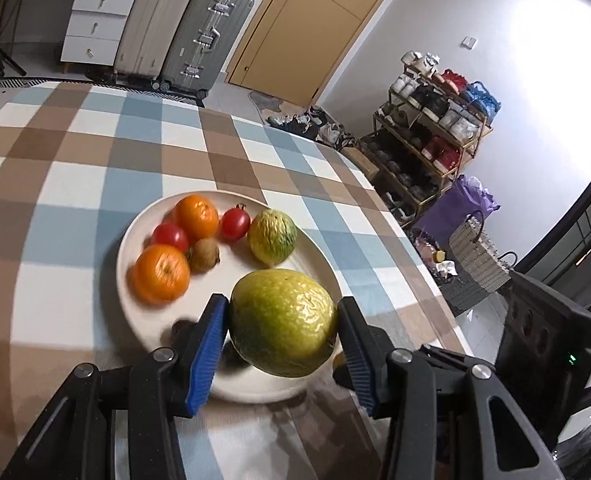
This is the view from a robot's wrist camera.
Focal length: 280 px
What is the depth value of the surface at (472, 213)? 114.2 cm.
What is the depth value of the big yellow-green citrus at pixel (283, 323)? 9.9 cm.
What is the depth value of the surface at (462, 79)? 130.3 cm.
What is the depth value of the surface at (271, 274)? 11.5 cm.
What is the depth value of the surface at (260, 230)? 25.1 cm.
